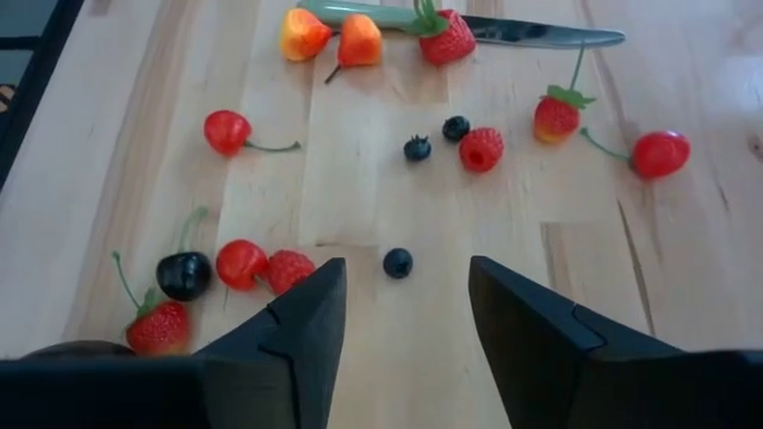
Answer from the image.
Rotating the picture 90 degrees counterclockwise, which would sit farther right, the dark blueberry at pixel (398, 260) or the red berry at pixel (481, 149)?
the dark blueberry
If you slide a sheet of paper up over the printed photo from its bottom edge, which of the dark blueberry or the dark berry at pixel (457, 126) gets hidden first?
the dark blueberry
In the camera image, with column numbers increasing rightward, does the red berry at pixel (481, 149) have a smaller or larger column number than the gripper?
larger
